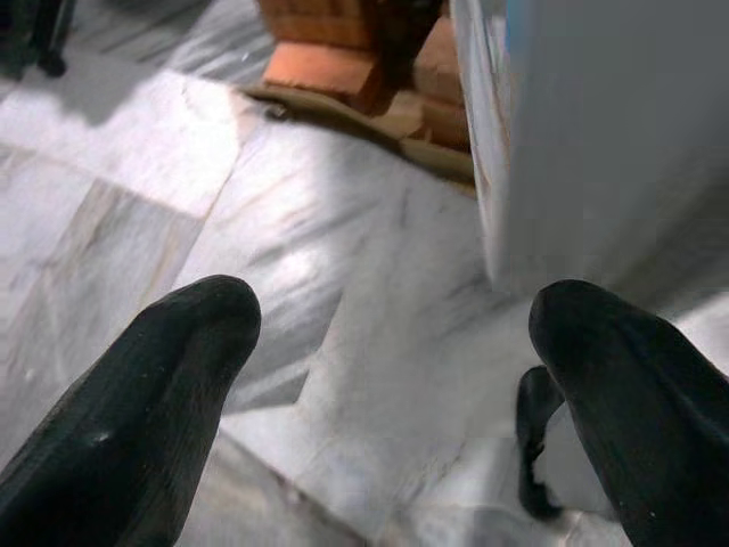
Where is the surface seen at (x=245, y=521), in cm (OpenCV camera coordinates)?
(-17.7, 34.9, 64.8)

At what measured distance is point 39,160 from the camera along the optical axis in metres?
1.00

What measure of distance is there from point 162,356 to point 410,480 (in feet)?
2.02

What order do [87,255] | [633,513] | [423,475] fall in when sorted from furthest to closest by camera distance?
[87,255] > [423,475] > [633,513]

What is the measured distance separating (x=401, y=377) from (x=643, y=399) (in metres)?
0.60

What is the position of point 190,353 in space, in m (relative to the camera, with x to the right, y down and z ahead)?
(-0.028, 0.012, 0.071)

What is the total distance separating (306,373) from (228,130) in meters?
0.50

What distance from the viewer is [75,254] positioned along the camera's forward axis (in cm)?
88.4

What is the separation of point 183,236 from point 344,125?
1.152 feet

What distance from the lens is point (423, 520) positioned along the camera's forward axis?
598 mm

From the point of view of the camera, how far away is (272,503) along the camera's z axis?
0.65 m

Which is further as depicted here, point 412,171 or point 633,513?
point 412,171

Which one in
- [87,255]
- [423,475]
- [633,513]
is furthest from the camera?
[87,255]

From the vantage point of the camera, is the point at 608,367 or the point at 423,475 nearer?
the point at 608,367

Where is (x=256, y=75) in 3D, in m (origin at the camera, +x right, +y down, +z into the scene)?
(-0.225, -0.392, 0.906)

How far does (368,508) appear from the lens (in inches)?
24.27

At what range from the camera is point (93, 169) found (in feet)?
3.10

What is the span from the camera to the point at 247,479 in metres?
0.67

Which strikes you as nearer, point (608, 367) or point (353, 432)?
point (608, 367)

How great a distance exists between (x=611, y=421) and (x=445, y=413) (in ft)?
1.91

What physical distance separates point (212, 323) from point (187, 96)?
998 millimetres

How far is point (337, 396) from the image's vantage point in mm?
671

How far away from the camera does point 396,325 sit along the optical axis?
0.68m
